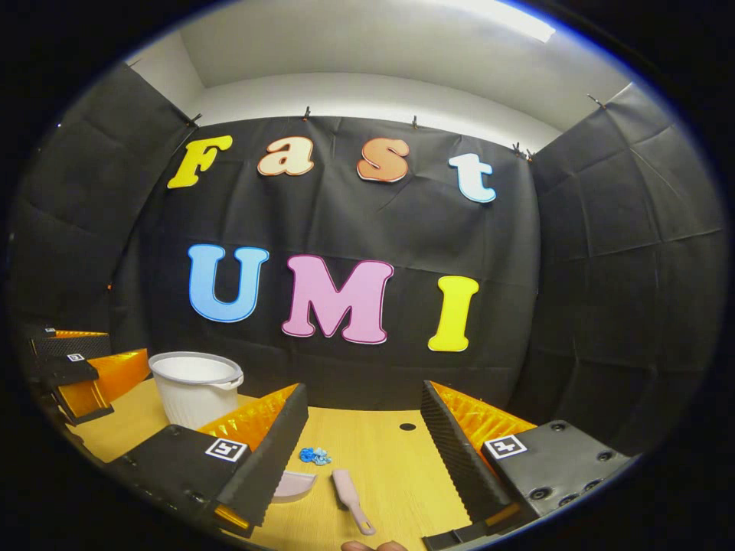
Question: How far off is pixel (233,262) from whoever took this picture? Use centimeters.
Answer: Pixel (233,262) sits about 69.6 cm away.

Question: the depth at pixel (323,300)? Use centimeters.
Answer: Close to 70.4 cm.

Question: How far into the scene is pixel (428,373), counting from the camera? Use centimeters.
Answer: Estimated at 72.0 cm.

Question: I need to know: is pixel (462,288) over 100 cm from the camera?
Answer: no

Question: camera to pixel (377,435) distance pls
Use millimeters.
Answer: 538 mm.

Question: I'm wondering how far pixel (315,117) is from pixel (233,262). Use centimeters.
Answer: Just about 74.9 cm.

